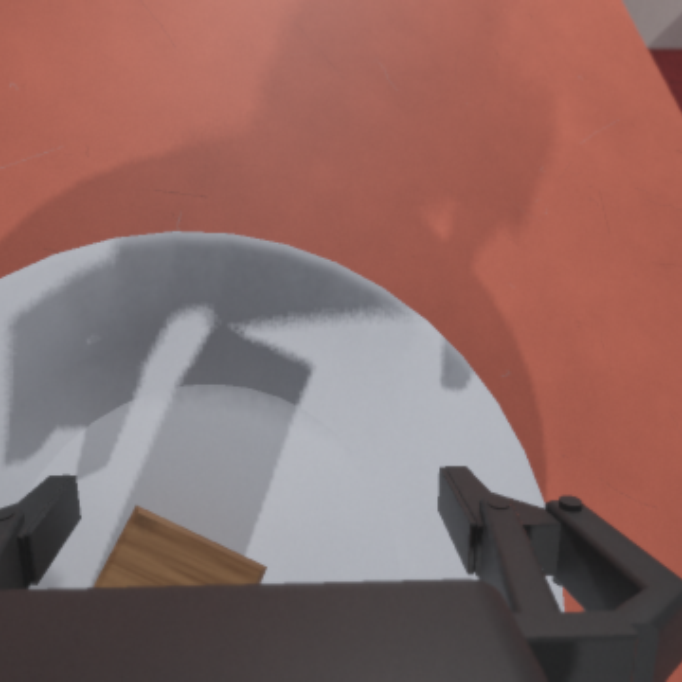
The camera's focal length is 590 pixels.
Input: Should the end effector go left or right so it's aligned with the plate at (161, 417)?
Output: Left
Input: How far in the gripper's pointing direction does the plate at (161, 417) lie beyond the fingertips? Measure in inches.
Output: 1.0 inches
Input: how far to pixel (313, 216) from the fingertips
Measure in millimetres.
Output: 106 millimetres
